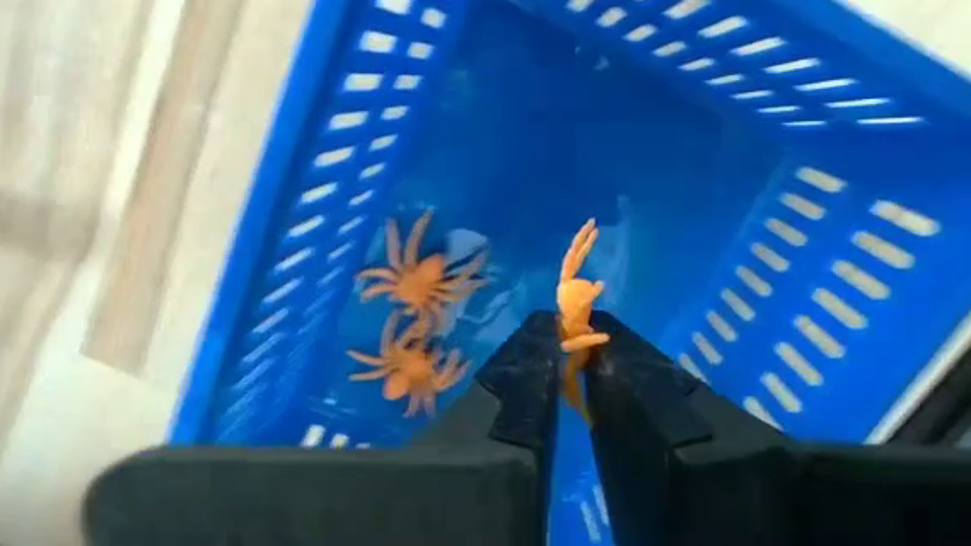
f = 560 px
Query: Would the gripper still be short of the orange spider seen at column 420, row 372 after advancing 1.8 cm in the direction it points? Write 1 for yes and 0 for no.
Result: 1
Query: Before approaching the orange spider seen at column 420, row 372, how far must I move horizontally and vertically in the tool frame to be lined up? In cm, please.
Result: Left: 3.9 cm; down: 3.1 cm
